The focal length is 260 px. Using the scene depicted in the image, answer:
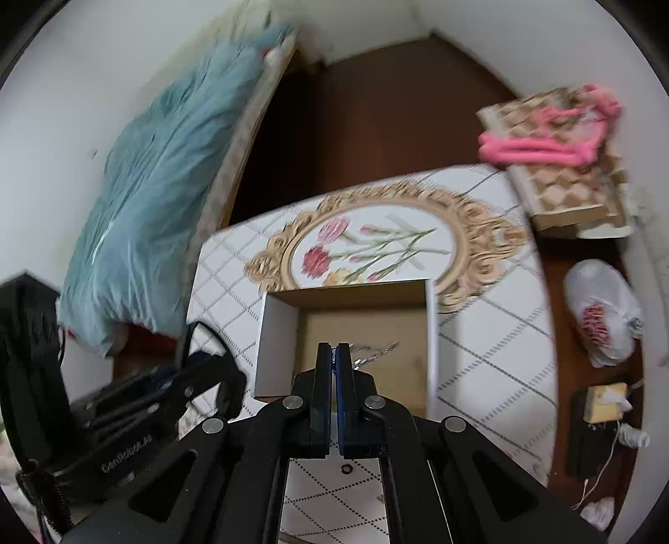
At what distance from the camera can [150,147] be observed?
1.030 meters

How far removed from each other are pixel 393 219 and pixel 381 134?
0.922 meters

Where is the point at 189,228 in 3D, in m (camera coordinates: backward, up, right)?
(-0.507, 0.126, -0.323)

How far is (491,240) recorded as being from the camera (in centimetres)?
26.0

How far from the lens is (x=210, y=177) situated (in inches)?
22.23

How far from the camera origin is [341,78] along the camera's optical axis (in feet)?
4.546

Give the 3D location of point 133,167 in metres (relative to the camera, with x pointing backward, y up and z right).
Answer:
(-1.100, 0.718, -1.224)

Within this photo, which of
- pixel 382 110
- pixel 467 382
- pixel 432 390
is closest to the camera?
pixel 432 390

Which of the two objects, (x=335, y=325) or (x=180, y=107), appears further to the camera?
(x=180, y=107)

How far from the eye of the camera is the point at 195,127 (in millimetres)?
552

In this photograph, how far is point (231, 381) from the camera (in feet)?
0.500

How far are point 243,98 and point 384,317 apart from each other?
884mm

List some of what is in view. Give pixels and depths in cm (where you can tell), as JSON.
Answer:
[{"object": "thin silver chain", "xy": [372, 352]}, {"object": "open cardboard box", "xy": [347, 335], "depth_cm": 29.8}]

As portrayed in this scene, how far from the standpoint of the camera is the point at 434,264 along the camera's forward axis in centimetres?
28.3

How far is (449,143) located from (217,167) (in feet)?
2.818

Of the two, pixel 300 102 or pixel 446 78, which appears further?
pixel 300 102

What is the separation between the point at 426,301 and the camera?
10.26 inches

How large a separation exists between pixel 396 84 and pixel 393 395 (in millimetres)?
1568
